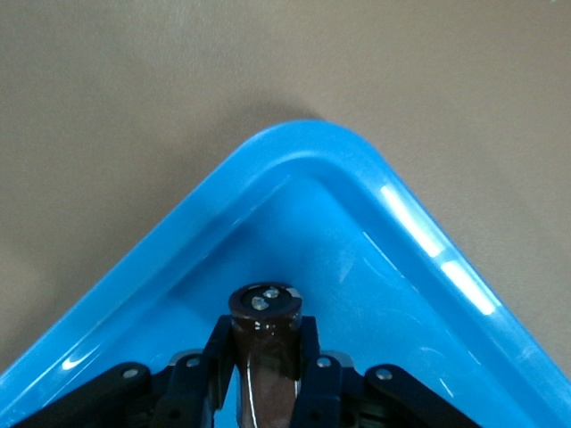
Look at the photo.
Prompt: Which one is less deep in the scene, pixel 258,299 or pixel 492,277?
Response: pixel 258,299

Prompt: I want to know how far pixel 258,299 is from the dark capacitor at 263,343. Report lengths in inches.
Response: 0.7

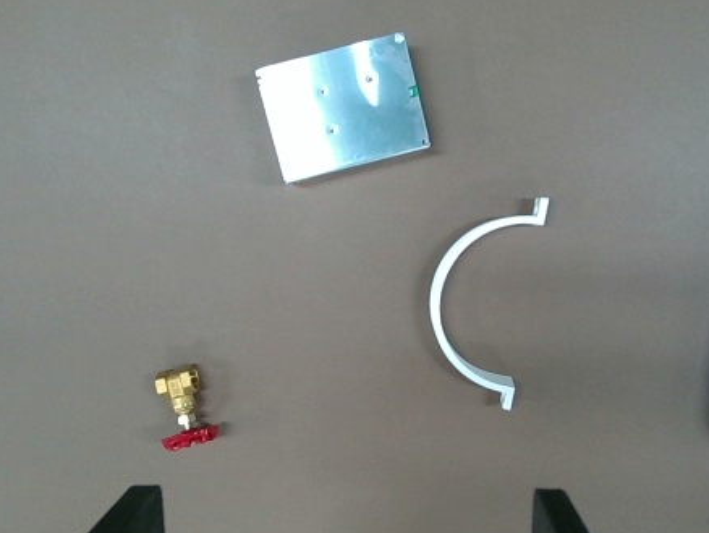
Prompt: I want to know how far pixel 143,402 is from pixel 399,255. Report lengths in inches.
Response: 11.3

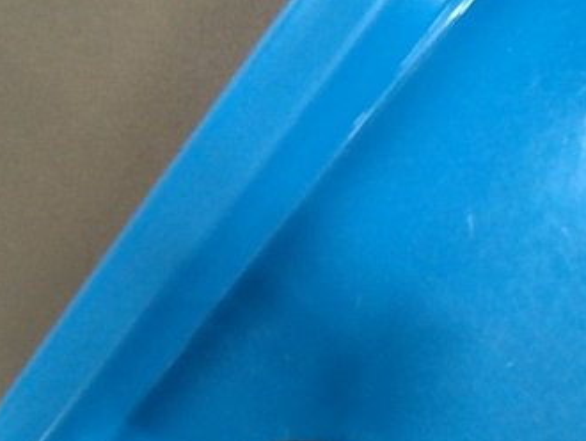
Prompt: I want to know how far pixel 135,395 is from pixel 375,427. Report lengths in inches.
Response: 2.4

